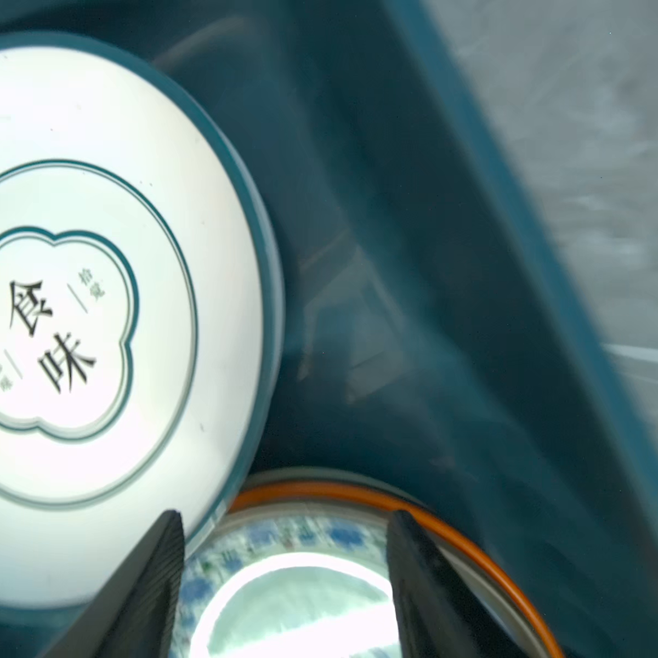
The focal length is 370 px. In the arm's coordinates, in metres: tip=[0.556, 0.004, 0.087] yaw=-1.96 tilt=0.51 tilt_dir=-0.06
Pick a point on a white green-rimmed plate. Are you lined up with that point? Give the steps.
White green-rimmed plate: pixel (45, 293)
Where the gripper would land: (296, 476)
Offset right in the image ≈ -0.092 m
Offset up in the image ≈ 0.058 m
Image right, in the arm's axes = (cos(yaw), sin(yaw)) = (cos(-1.96), sin(-1.96)) = (-0.379, -0.925)
Image up, in the arm's axes = (-sin(yaw), cos(yaw)) = (0.925, -0.379)
Move = offset right * image right + offset up * image up = -0.092 * (-0.379, -0.925) + 0.058 * (0.925, -0.379) = (0.089, 0.063) m
New position = tip + move = (0.556, 0.004) + (0.089, 0.063) = (0.645, 0.067) m
Distance to move = sqrt(0.089^2 + 0.063^2) = 0.109 m
Lined up (within 0.02 m)? 0.109 >= 0.02, so no
